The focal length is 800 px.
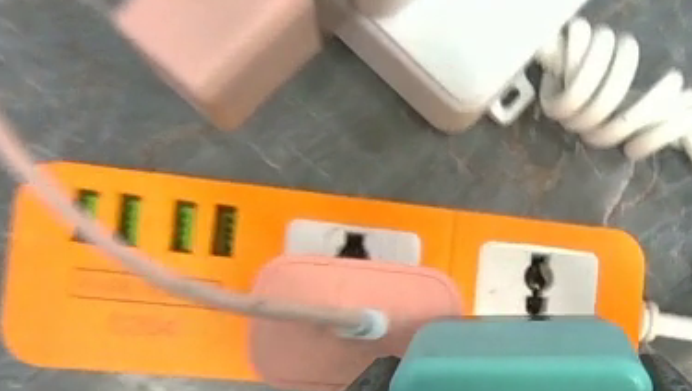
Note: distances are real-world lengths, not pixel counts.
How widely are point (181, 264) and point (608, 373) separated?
121 millimetres

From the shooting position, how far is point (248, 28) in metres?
0.174

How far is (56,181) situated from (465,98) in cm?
10.2

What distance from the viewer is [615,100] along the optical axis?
0.720 ft

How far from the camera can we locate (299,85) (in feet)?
0.805

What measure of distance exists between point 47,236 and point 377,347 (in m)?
0.085

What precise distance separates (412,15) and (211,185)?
2.66 inches

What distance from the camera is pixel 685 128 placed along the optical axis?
0.220 metres

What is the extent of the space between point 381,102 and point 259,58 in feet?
0.235

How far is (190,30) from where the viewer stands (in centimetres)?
17.4

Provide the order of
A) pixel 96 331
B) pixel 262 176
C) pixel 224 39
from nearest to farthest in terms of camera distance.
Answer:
pixel 224 39
pixel 96 331
pixel 262 176

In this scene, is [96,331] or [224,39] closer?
[224,39]

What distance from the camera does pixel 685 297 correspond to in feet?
0.791

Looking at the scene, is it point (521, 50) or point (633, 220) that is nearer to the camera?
point (521, 50)

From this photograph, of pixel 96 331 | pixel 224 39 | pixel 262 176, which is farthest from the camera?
pixel 262 176

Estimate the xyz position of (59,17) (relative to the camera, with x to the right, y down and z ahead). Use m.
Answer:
(-0.075, -0.047, 0.245)

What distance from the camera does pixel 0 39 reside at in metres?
0.244

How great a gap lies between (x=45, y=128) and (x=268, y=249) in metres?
0.075

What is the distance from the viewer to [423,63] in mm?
216

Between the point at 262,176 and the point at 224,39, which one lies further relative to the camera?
the point at 262,176

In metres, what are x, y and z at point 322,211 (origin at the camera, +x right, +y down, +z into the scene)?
(-0.005, 0.004, 0.209)

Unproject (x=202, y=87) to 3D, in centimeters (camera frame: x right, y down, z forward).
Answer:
(-2.7, -2.1, 17.4)

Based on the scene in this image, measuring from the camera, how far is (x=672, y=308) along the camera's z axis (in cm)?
24.0
